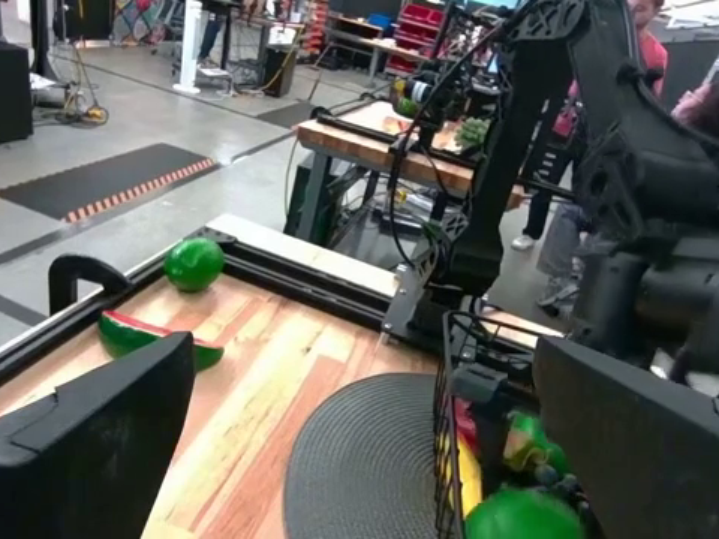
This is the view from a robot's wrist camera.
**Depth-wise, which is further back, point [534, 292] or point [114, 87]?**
point [114, 87]

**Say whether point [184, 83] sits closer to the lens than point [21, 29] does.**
no

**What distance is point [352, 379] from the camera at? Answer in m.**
0.57 m

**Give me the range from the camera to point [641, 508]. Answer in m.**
0.08 m

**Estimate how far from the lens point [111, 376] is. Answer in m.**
0.08 m

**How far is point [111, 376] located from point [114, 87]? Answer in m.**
5.58 m

